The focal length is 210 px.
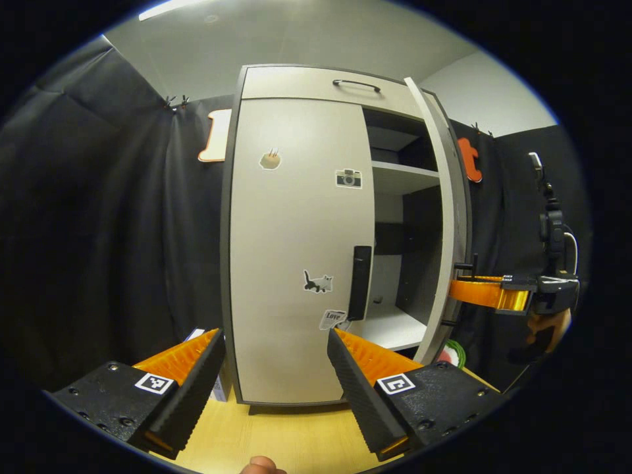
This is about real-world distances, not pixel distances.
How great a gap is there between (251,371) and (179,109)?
4.079 feet

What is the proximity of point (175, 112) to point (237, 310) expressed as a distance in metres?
1.078

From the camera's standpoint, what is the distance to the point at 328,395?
0.383 meters

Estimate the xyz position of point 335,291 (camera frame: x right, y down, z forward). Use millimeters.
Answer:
(37, 110, 366)

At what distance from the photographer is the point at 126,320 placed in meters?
0.438

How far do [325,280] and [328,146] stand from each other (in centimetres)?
27.5

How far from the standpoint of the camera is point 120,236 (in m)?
0.458

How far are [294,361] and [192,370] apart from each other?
0.362 metres

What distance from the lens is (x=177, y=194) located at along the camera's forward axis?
28.22 inches

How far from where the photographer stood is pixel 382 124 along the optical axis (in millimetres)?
455

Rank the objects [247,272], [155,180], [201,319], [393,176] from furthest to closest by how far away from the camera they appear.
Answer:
1. [201,319]
2. [155,180]
3. [393,176]
4. [247,272]

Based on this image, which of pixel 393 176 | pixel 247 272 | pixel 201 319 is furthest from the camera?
pixel 201 319

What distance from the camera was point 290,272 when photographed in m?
0.353

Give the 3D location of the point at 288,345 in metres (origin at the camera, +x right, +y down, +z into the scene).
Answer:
(-0.045, 0.241, 0.360)

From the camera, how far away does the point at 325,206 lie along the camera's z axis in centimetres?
35.7

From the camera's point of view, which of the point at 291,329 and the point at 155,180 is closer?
the point at 291,329

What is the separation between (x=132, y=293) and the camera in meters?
0.503

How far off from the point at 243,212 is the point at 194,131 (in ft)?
2.450

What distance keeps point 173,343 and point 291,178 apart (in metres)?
0.963

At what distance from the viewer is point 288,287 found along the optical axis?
0.354 meters

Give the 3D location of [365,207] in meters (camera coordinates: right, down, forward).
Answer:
(0.089, -0.060, 0.368)

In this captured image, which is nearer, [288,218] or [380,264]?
[288,218]

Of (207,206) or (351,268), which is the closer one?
(351,268)
